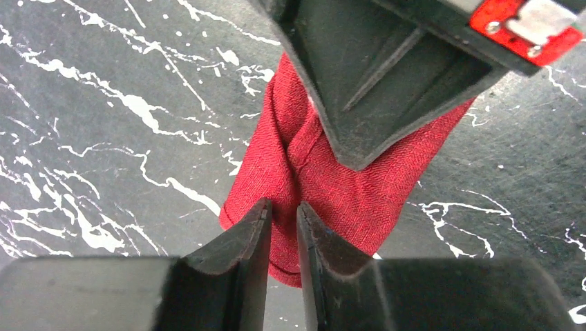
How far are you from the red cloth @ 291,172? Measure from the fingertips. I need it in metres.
~0.017 m
